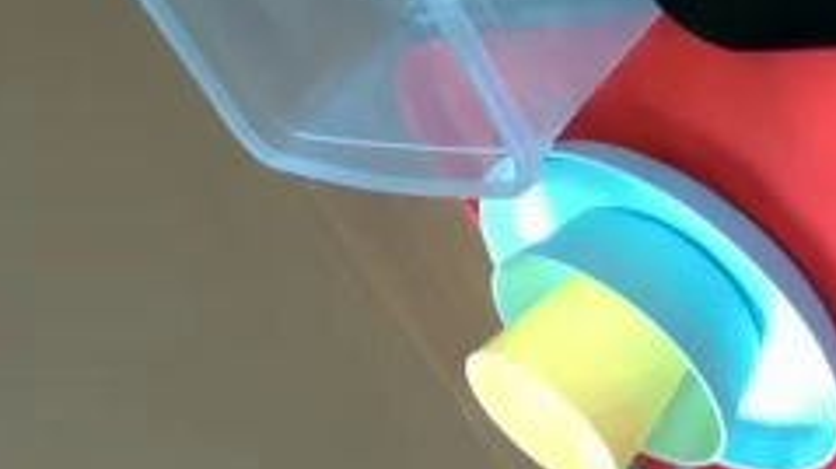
Prompt: How wide should I open the fingers to get around the yellow cup?
Response: Approximately 7.8 cm.

